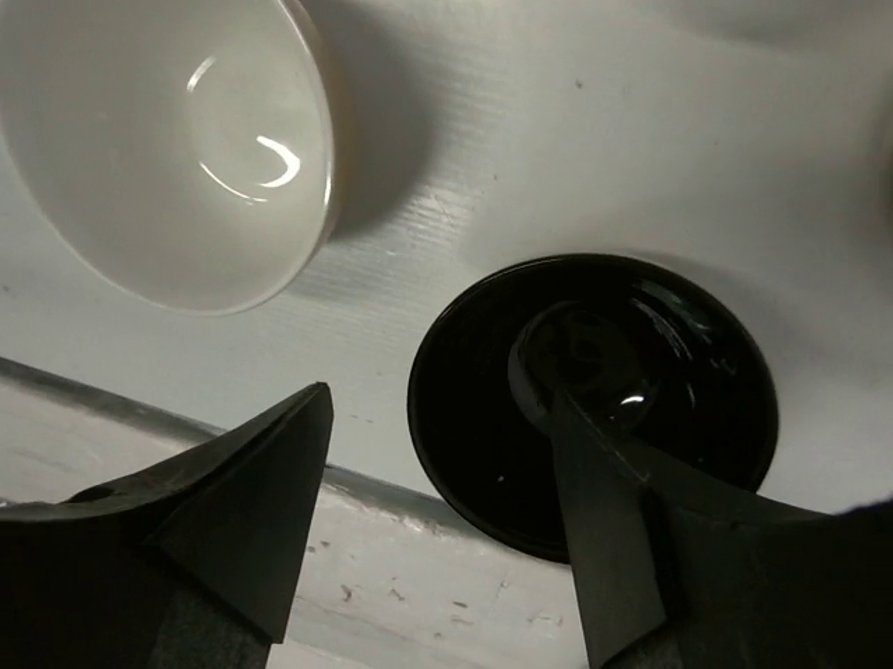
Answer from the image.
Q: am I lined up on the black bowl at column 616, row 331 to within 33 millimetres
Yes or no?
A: No.
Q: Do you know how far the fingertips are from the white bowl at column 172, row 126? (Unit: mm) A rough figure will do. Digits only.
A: 162
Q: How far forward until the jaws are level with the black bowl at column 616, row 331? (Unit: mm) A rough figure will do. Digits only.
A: 44
